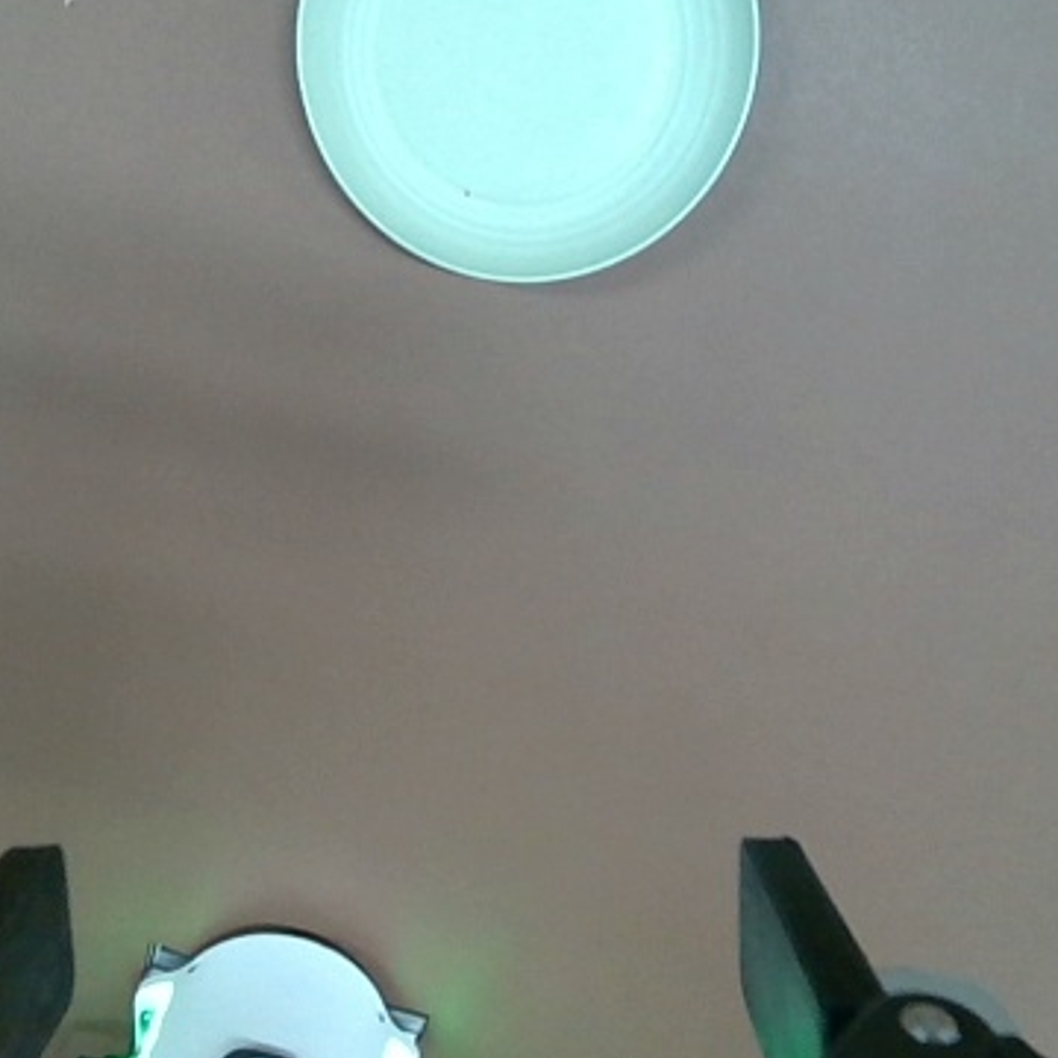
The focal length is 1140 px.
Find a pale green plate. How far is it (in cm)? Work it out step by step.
Pixel: (527, 19)
Endpoints: (298, 39), (756, 39)
Apparent size = 756 − 298 = 458 px
Physical size ≈ 22.6 cm
Distance = focal length × physical size ÷ apparent size = 1140 × 22.6 ÷ 458 = 56.3 cm
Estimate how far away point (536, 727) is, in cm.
67.1
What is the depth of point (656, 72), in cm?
57.0
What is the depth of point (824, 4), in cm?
56.1
